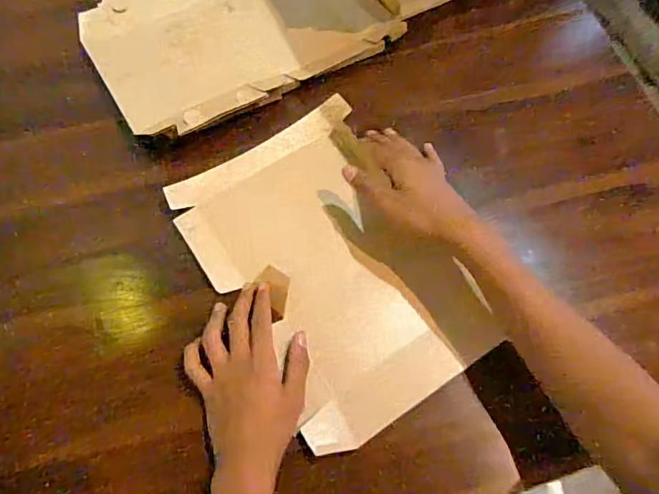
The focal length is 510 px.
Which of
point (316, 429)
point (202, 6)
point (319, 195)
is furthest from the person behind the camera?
point (202, 6)

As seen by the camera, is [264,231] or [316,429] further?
[264,231]

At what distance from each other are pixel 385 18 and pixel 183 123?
0.925 ft

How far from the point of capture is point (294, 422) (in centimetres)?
46.1

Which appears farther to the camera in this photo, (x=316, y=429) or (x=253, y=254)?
(x=253, y=254)

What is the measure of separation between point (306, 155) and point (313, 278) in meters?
0.15

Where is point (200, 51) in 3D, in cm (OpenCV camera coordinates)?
(-15.9, -24.1, 62.9)

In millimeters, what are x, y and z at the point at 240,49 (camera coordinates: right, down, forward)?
(-110, -244, 635)

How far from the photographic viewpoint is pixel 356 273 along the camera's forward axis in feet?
1.74

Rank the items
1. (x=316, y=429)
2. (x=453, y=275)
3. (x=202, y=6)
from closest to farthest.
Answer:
1. (x=316, y=429)
2. (x=453, y=275)
3. (x=202, y=6)

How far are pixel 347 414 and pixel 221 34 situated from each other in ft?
1.57

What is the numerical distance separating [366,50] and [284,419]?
1.435 feet

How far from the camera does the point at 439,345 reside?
0.49 m

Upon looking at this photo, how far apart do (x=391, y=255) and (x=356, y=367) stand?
12.2 centimetres

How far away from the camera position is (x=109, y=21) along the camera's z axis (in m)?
0.63

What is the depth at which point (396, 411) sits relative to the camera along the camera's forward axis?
473 millimetres

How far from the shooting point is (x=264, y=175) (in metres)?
0.58

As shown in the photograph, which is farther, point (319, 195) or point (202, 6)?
point (202, 6)

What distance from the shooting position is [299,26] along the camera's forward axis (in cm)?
64.9

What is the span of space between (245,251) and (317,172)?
0.397 ft

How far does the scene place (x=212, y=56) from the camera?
62.9cm

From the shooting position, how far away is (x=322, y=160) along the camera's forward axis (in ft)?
1.90

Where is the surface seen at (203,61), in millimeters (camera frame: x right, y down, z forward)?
(-153, -226, 623)
